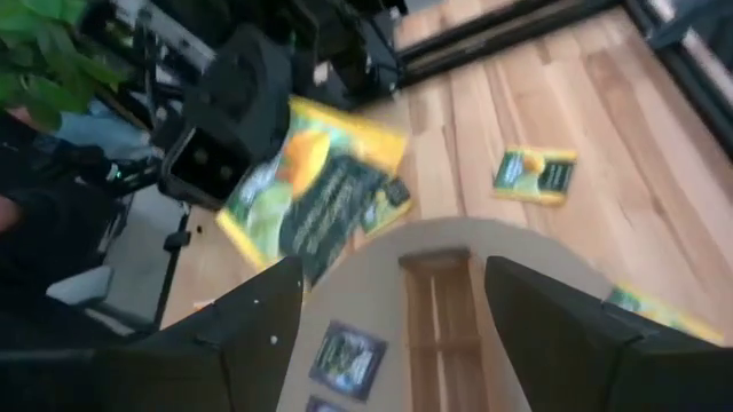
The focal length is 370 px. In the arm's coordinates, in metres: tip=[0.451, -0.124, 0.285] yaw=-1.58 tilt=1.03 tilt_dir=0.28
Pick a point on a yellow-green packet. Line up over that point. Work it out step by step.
Yellow-green packet: at (535, 169)
Where the gripper would land: (518, 398)
Offset right in the image ≈ 0.070 m
Offset up in the image ≈ 0.227 m
Image right, in the arm's axes = (cos(yaw), sin(yaw)) = (cos(-1.58), sin(-1.58)) = (-0.009, -1.000)
Image up, in the arm's axes = (-sin(yaw), cos(yaw)) = (1.000, -0.009)
Move = offset right · image right + offset up · image up = 0.070 · (-0.009, -1.000) + 0.227 · (1.000, -0.009) = (0.226, -0.072) m
Target = tip + move = (0.451, -0.124) + (0.226, -0.072) = (0.677, -0.196) m
Length of the move = √(0.226² + (-0.072)²) = 0.237 m
Lined up already (within 0.02 m)? 0.237 ≥ 0.02, so no
